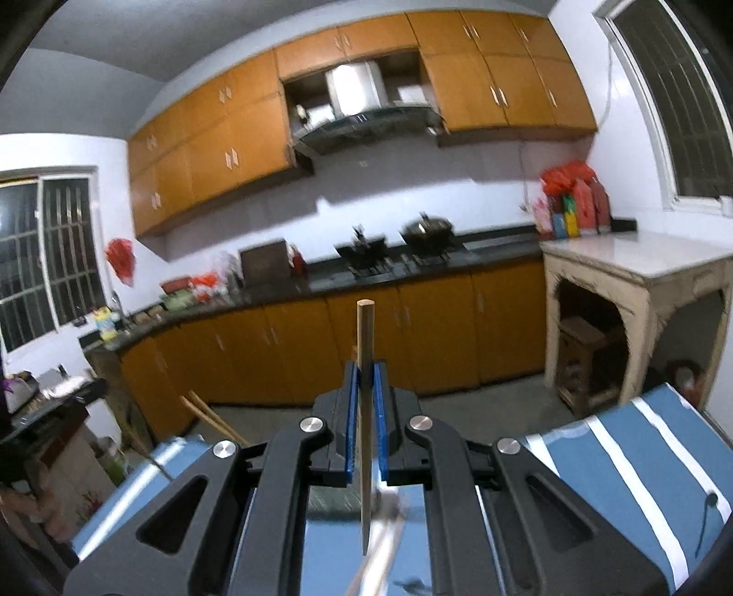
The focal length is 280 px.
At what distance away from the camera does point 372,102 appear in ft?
4.645

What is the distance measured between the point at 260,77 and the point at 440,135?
1.281 meters

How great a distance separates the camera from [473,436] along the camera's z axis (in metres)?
1.163

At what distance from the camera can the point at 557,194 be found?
1526mm

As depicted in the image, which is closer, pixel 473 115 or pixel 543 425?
pixel 543 425

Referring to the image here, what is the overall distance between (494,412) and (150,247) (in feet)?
9.746

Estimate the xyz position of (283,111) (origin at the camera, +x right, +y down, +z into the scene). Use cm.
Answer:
(-51.4, -115.9, 143.3)

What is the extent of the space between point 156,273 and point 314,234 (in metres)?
1.606

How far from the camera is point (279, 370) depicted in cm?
165.3

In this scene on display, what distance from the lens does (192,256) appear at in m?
2.194

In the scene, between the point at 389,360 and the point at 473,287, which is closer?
the point at 473,287

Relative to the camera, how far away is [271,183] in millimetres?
1796

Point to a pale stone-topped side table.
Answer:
(637,271)

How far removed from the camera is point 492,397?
4.623ft

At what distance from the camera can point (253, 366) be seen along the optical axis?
1.678m

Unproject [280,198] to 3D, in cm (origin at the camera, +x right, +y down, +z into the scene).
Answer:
(-64.4, -74.4, 196.1)

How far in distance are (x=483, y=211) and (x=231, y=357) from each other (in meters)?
1.967

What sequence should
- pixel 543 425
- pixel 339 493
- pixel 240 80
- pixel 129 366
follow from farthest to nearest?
pixel 240 80
pixel 129 366
pixel 543 425
pixel 339 493
